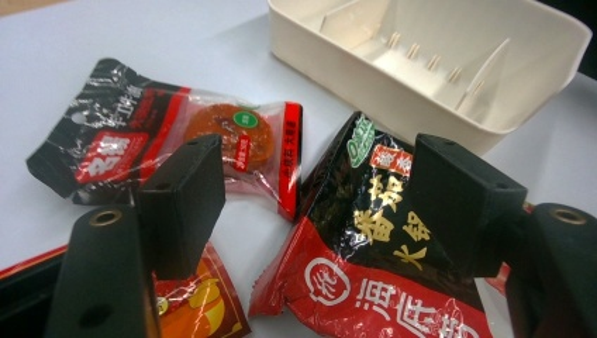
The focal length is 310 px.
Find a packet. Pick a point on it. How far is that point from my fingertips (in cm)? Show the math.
Where the fingertips would meet: at (311, 155), depth ≈ 10.8 cm
Packet: at (133, 116), depth ≈ 21.2 cm
Ahead = object depth − fingertip depth = 21.2 − 10.8 = 10.4 cm
Right of the fingertips ≈ -12.0 cm
Down from the fingertips ≈ -3.2 cm
Distance = √(ahead² + right² + down²) = √(10.4² + (-12.0)² + (-3.2)²) = 16.2 cm
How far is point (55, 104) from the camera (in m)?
0.22
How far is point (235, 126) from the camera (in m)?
0.21
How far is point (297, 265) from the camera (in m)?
0.15
